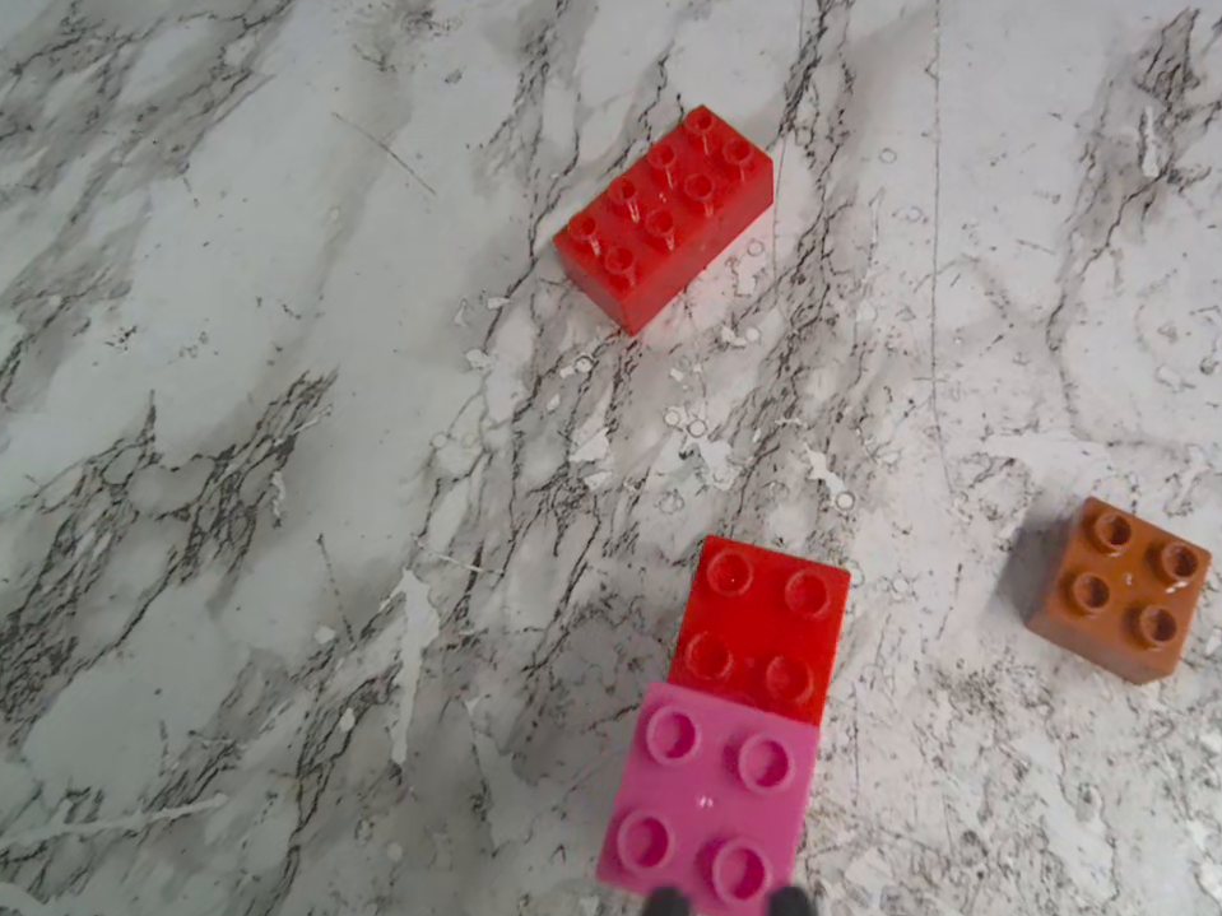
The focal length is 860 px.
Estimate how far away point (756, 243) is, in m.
0.261
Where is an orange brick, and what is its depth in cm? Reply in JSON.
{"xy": [1129, 584], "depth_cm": 20.3}
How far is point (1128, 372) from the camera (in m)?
0.241
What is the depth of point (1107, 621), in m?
0.201
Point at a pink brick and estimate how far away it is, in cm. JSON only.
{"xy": [704, 828], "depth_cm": 13.9}
